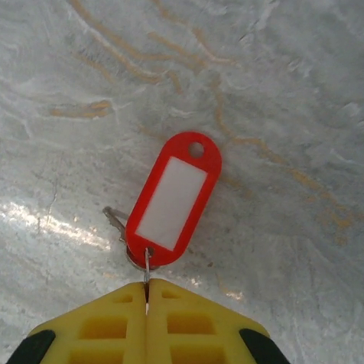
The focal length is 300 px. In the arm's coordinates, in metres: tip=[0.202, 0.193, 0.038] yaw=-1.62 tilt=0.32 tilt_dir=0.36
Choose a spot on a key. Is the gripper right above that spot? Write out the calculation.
Key: pixel (174, 200)
Where the gripper would land: (154, 264)
Offset right in the image ≈ 0.009 m
Offset up in the image ≈ 0.027 m
Image right, in the arm's axes = (cos(yaw), sin(yaw)) = (cos(-1.62), sin(-1.62)) = (-0.049, -0.999)
Image up, in the arm's axes = (-sin(yaw), cos(yaw)) = (0.999, -0.049)
Move = offset right · image right + offset up · image up = 0.009 · (-0.049, -0.999) + 0.027 · (0.999, -0.049) = (0.027, -0.010) m
Goal = tip + move = (0.202, 0.193) + (0.027, -0.010) = (0.229, 0.183) m
Length of the move = √(0.027² + (-0.010)²) = 0.029 m
Lined up (within 0.02 m)? 0.029 ≥ 0.02, so no
